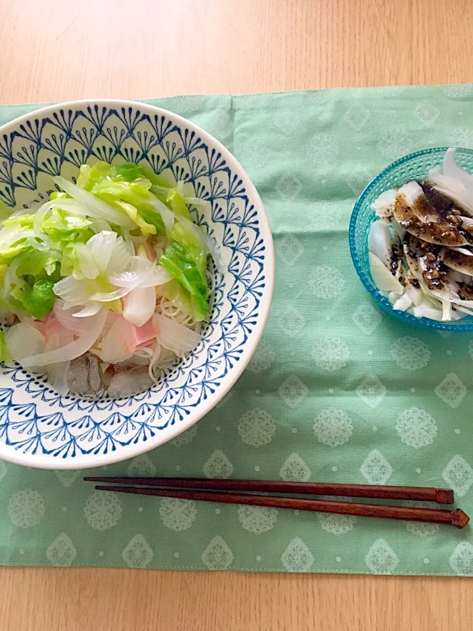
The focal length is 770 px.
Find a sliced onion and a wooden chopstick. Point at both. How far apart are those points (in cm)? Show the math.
Sliced onion: pixel (71, 347), depth ≈ 45.0 cm
Wooden chopstick: pixel (292, 489), depth ≈ 46.6 cm
Gap in the image plane ≈ 15.5 cm
Depth gap = 46.6 - 45.0 = 1.6 cm
Total distance = √(gap in the image plane² + depth gap²) = √(15.5² + 1.6²) = 15.6 cm
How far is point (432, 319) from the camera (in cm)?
47.2
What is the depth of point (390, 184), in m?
0.506
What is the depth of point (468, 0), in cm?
55.6
